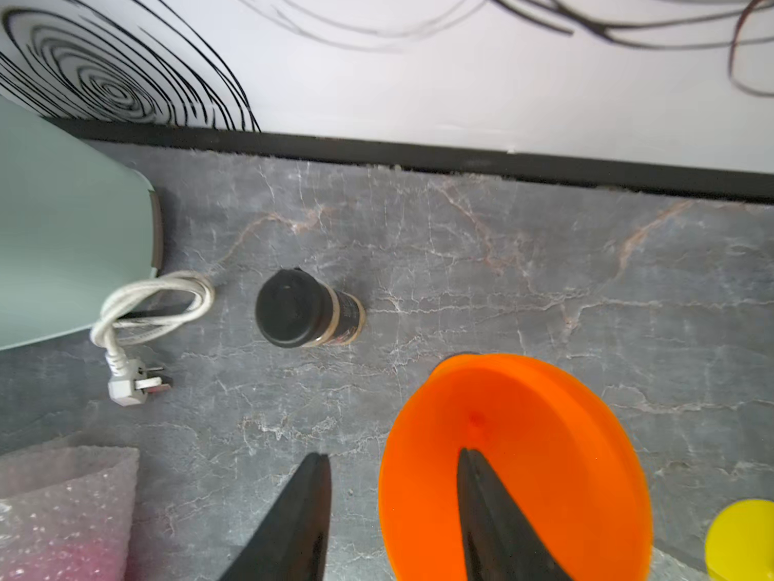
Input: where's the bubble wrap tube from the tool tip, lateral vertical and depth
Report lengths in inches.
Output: Left by 8.7 in, then down by 5.2 in, then forward by 2.6 in.
